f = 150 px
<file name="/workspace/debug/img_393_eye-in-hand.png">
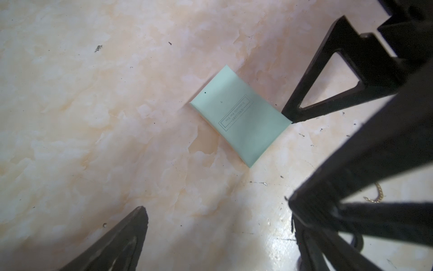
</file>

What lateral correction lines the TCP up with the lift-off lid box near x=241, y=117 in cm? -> right: 2.0
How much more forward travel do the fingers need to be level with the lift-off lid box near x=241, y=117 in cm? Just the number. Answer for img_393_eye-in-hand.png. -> 5.8
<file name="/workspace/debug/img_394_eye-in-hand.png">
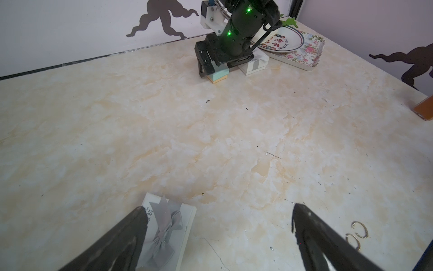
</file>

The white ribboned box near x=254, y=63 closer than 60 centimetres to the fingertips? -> Yes.
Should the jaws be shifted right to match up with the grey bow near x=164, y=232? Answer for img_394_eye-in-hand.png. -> No.
